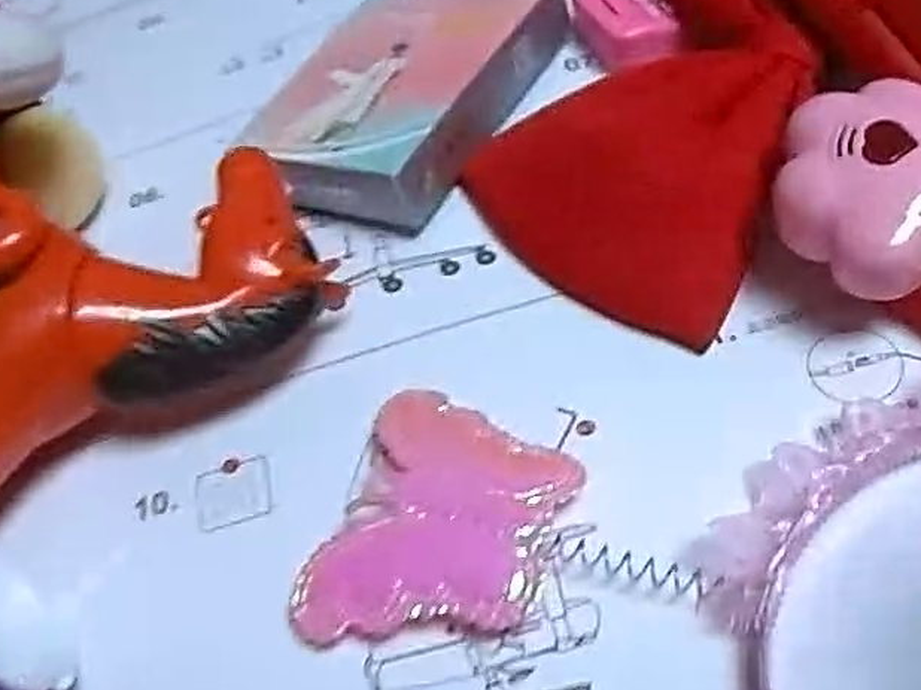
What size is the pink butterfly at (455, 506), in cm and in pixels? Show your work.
Real span ~ 5.2 cm
Edge pixels: (392, 639), (495, 424)
Span in the image = sqrt((495 - 392)**2 + (639 - 424)**2) = 238 px
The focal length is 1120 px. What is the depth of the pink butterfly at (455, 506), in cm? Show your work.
Distance from the camera = focal length * real span / span in the image = 1120 * 5.2 / 238 = 24.5 cm
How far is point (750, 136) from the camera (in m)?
0.258
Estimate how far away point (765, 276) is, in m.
0.259
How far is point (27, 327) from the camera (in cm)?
22.1
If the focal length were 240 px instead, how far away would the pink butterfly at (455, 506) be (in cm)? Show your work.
Distance from the camera = focal length * real span / span in the image = 240 * 5.2 / 238 = 5.2 cm
